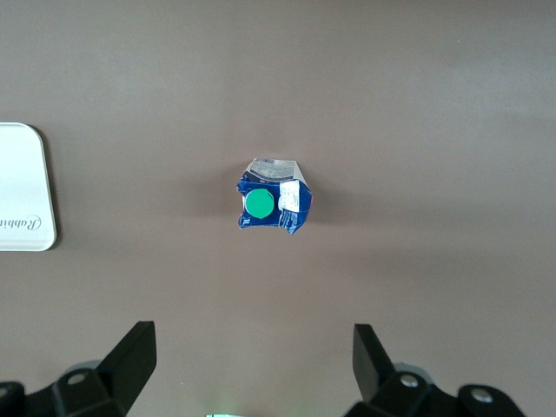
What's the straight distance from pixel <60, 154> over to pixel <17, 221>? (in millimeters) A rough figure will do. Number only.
148
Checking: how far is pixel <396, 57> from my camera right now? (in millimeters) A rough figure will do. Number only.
512
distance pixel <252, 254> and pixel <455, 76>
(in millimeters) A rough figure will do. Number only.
436
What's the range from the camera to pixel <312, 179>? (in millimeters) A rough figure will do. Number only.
559
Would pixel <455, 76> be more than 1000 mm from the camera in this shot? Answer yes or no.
No.
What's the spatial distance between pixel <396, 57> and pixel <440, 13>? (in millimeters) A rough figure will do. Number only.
87
